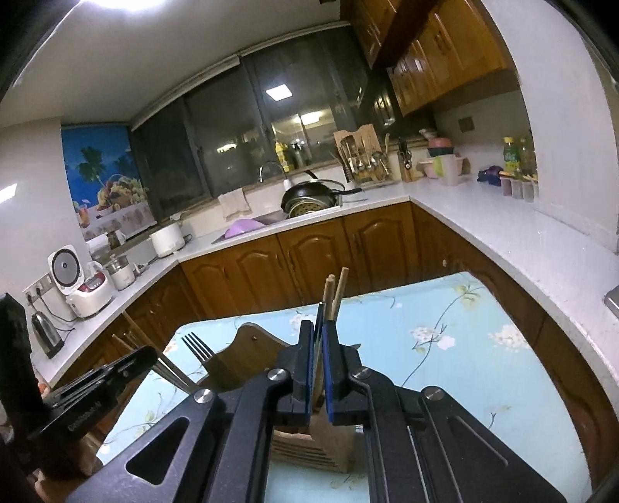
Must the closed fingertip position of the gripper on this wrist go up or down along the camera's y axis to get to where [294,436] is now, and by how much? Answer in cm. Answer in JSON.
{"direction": "down", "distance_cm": 10.2}

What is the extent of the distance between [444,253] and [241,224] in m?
1.20

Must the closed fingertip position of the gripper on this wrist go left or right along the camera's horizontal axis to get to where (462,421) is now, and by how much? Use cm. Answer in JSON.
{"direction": "right", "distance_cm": 4.3}

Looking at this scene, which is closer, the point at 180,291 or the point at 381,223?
the point at 381,223

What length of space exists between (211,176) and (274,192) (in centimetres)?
65.5

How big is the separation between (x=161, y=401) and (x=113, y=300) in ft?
3.47

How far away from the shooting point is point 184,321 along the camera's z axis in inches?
51.21

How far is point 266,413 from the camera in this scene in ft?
0.20

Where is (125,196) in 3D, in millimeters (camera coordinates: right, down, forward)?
(-1709, -624, 1583)

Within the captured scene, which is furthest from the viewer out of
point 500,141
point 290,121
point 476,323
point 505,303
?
point 290,121

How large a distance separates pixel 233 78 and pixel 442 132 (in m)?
1.74

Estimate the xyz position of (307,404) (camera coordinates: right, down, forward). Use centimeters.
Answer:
(-0.2, 4.6, 7.1)

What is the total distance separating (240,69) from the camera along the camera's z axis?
4.632ft

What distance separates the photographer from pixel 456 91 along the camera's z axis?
0.68 m

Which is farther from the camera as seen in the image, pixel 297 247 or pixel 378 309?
pixel 297 247

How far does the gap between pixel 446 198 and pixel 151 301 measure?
1.53 m

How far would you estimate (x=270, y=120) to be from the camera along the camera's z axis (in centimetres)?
159.9

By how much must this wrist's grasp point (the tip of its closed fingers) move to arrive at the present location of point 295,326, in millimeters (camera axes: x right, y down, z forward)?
(-40, 88, 351)

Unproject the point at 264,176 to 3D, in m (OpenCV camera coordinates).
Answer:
(-0.391, -0.692, 1.736)

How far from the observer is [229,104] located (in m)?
1.56

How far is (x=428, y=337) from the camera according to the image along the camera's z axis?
34.5cm

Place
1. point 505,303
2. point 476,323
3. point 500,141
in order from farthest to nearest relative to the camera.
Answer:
point 500,141 → point 505,303 → point 476,323

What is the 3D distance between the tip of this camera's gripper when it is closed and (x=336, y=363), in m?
0.04

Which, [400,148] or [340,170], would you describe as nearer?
[400,148]

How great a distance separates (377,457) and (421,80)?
1.44 m

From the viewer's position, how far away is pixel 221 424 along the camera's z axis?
0.06 metres

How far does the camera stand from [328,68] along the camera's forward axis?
137.9 cm
